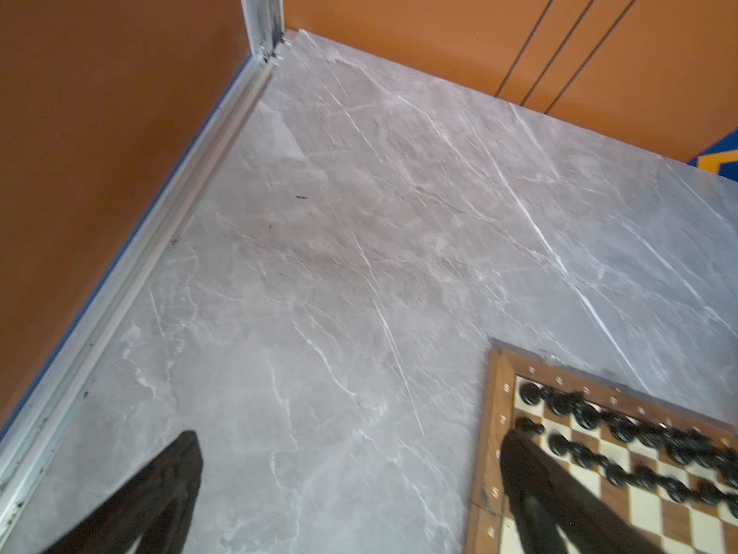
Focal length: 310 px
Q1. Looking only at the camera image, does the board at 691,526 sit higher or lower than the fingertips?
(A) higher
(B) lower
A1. (B)

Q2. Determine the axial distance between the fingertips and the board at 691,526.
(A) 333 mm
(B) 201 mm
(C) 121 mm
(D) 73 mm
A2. (D)

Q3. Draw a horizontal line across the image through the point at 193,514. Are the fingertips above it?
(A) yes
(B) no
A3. (A)

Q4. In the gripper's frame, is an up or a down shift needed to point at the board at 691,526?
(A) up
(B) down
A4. (B)

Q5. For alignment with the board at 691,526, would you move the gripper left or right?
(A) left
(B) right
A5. (B)

